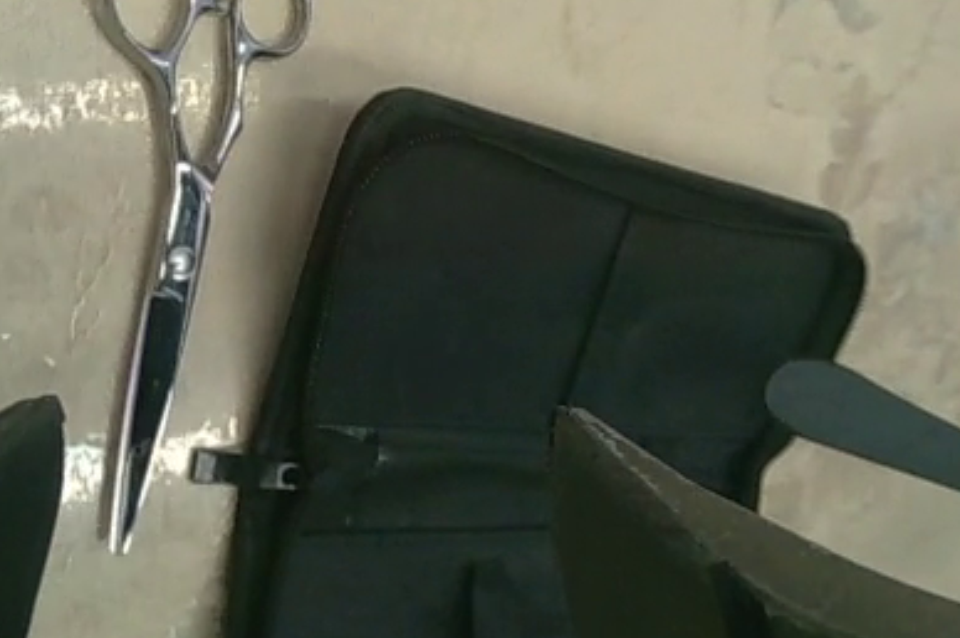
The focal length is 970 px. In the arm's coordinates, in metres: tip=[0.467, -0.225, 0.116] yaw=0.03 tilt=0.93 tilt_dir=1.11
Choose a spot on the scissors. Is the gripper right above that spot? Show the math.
Scissors: at (194, 171)
Going straight down, the gripper lands at: (95, 349)
Gap right in the image ≈ 0.023 m
Gap up in the image ≈ 0.042 m
Image right, in the arm's axes = (cos(yaw), sin(yaw)) = (cos(0.03), sin(0.03)) = (1.000, 0.030)
Image up, in the arm's axes = (-sin(yaw), cos(yaw)) = (-0.030, 1.000)
Move = gap right × image right + gap up × image up = 0.023 × (1.000, 0.030) + 0.042 × (-0.030, 1.000) = (0.022, 0.043) m
New position = tip + move = (0.467, -0.225) + (0.022, 0.043) = (0.489, -0.182) m
Length of the move = √(0.022² + 0.043²) = 0.048 m
Lined up (within 0.02 m)? 0.048 ≥ 0.02, so no
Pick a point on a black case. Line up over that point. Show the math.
Black case: at (505, 270)
Going straight down, the gripper lands at: (95, 349)
Gap right in the image ≈ 0.116 m
Gap up in the image ≈ 0.017 m
Image right, in the arm's axes = (cos(yaw), sin(yaw)) = (cos(0.03), sin(0.03)) = (1.000, 0.030)
Image up, in the arm's axes = (-sin(yaw), cos(yaw)) = (-0.030, 1.000)
Move = gap right × image right + gap up × image up = 0.116 × (1.000, 0.030) + 0.017 × (-0.030, 1.000) = (0.115, 0.020) m
New position = tip + move = (0.467, -0.225) + (0.115, 0.020) = (0.582, -0.205) m
Length of the move = √(0.115² + 0.020²) = 0.117 m
Lined up before moving (within 0.02 m)? 0.117 ≥ 0.02, so no
